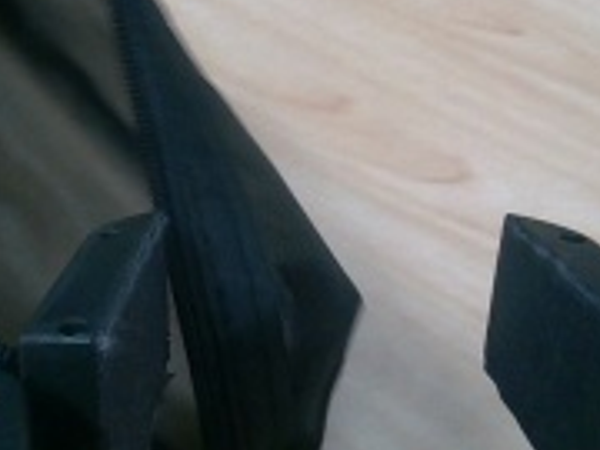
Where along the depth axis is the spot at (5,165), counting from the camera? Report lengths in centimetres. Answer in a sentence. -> The spot at (5,165) lies at roughly 19.4 centimeters from the camera.
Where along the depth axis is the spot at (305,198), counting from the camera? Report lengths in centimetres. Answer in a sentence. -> The spot at (305,198) lies at roughly 19.8 centimeters from the camera.
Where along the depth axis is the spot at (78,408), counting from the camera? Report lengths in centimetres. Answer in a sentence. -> The spot at (78,408) lies at roughly 6.9 centimeters from the camera.
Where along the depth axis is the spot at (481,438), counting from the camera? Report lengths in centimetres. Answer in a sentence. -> The spot at (481,438) lies at roughly 15.9 centimeters from the camera.
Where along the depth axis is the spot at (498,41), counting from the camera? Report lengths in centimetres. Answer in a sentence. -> The spot at (498,41) lies at roughly 23.7 centimeters from the camera.
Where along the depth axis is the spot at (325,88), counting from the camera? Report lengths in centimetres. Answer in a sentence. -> The spot at (325,88) lies at roughly 22.3 centimeters from the camera.
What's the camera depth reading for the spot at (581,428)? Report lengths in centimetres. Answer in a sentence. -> The distance from the camera to the spot at (581,428) comes out to 8.2 centimeters.
